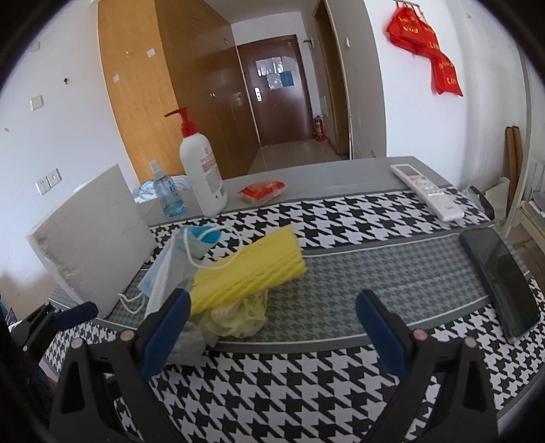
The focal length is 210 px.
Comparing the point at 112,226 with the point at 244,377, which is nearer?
the point at 244,377

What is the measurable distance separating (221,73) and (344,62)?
1410 millimetres

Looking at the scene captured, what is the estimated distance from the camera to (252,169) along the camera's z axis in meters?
2.759

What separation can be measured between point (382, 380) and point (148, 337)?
159 mm

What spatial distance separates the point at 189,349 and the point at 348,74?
1976mm

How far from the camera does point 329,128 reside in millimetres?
2788

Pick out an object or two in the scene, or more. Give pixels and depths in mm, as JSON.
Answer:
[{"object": "yellow sponge", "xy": [245, 273], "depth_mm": 161}]

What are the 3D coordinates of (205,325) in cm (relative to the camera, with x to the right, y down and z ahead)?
(-5.8, 8.1, 16.1)

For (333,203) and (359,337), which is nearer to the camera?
(359,337)

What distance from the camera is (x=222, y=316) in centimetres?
15.5

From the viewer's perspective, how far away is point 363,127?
1402 mm

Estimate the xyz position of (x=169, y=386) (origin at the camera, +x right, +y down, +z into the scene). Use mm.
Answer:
(-96, 144, 136)

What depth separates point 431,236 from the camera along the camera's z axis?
0.702ft

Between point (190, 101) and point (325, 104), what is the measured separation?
2.135 meters

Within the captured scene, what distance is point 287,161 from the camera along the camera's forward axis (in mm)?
2749

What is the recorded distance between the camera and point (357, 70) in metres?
1.098

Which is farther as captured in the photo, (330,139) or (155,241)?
(330,139)

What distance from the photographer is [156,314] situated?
81 mm
